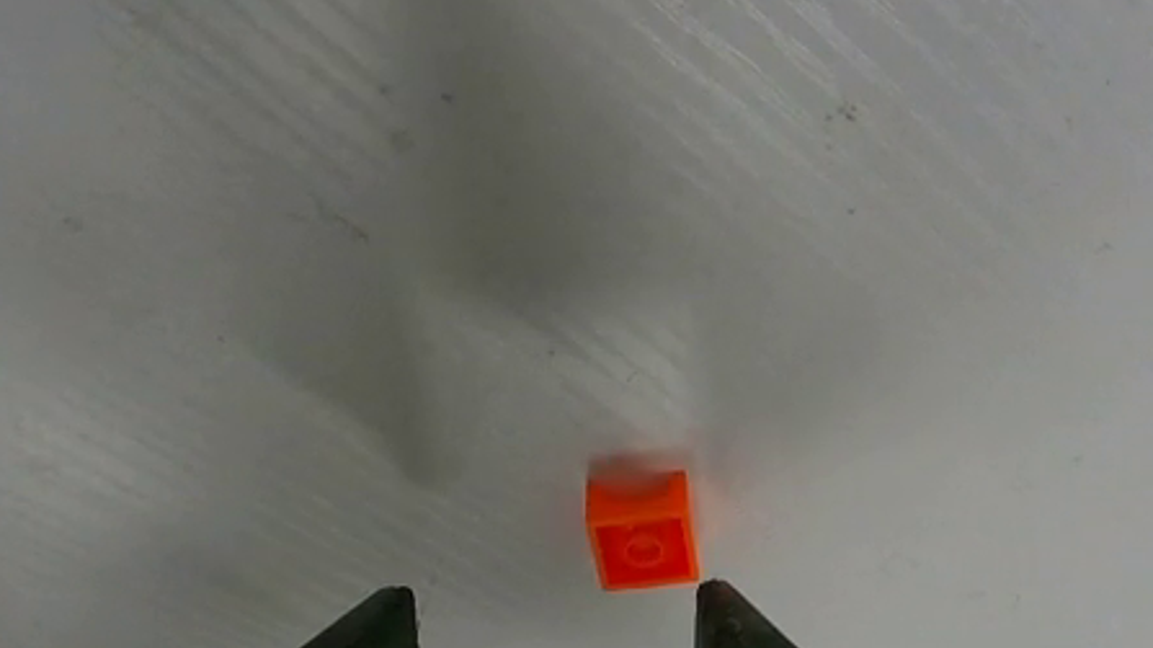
1. Is the little orange lego at [640, 527]'s width under 32 mm? Reply YES or NO.
YES
2. What's the distance from my viewpoint to the white worktop at [999, 179], in mm? Leave out the unit.
127
3. If I drew a straight line from the little orange lego at [640, 527] to the white worktop at [999, 179], how long would it be, in mm? Leave out the unit.
71
